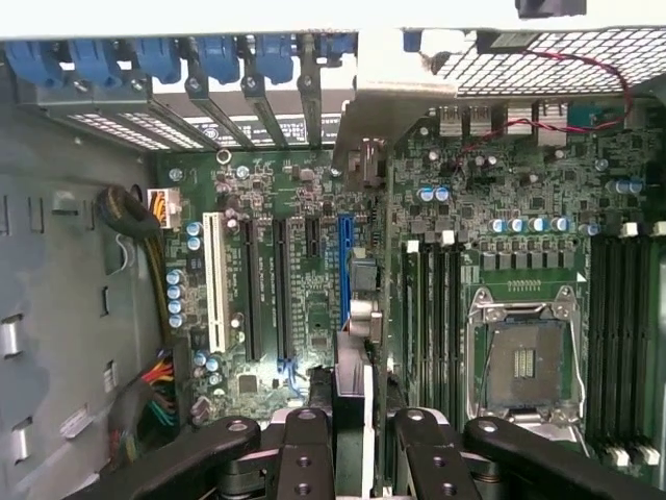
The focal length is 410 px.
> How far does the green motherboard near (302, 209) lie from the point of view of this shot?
It's about 0.259 m away.
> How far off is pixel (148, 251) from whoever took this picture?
Depth: 0.248 m.
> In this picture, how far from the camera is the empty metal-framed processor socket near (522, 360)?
Approximately 0.269 m.
